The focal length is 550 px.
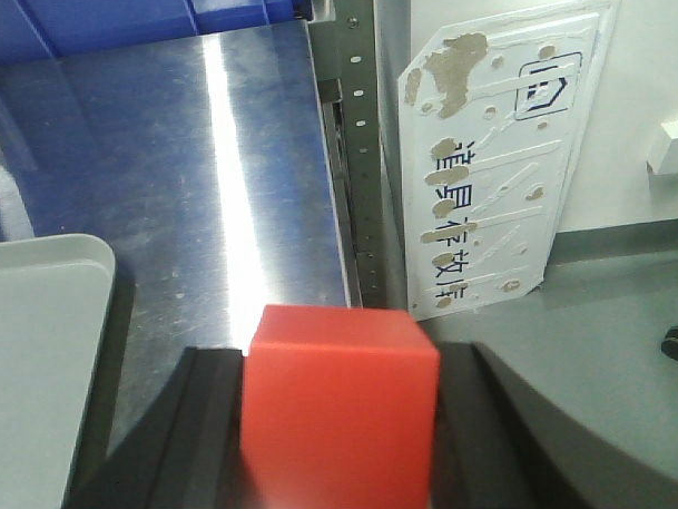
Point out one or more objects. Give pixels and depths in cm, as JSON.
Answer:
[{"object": "steel tabletop", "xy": [199, 152], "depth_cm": 40.0}, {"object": "grey tray", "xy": [32, 342], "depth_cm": 30.7}, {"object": "red block", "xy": [342, 374], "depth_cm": 9.1}, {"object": "perforated metal post", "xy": [356, 130], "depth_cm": 77.0}]

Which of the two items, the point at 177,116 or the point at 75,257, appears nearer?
the point at 75,257

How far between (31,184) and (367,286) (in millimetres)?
726

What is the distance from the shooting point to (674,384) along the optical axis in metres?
1.045

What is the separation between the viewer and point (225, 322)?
12.15 inches

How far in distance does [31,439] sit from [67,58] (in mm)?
366

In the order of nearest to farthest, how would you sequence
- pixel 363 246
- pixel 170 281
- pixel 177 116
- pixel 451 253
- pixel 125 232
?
pixel 170 281 < pixel 125 232 < pixel 177 116 < pixel 363 246 < pixel 451 253

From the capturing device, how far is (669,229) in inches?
45.58

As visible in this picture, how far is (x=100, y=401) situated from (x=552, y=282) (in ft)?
3.593

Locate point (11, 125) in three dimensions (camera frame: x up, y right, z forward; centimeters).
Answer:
(10.5, -26.6, 44.6)

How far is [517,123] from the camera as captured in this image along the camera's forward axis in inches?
34.12

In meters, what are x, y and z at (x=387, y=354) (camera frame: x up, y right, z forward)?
(-0.016, 0.008, 0.091)

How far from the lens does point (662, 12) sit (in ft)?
2.551

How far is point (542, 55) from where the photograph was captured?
2.594 feet

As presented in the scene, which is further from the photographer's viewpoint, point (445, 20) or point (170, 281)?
point (445, 20)

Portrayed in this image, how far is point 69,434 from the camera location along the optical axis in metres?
0.273

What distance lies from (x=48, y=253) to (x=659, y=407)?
105.9 centimetres

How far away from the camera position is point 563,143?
3.014ft
